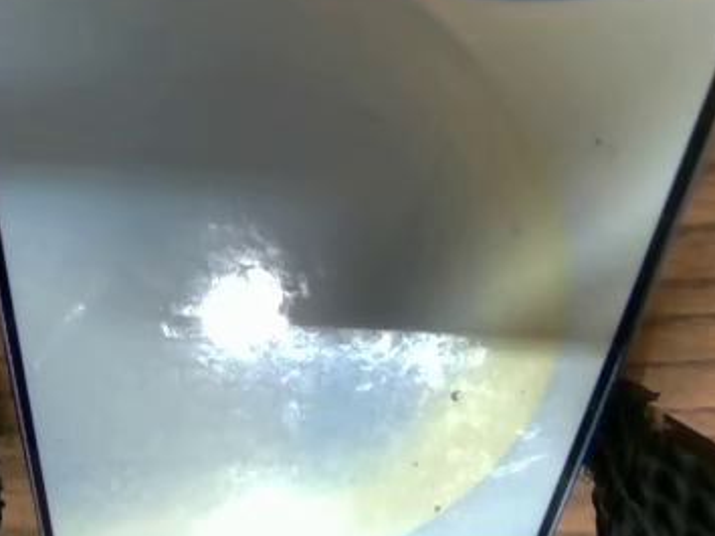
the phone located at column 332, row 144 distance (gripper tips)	5 cm
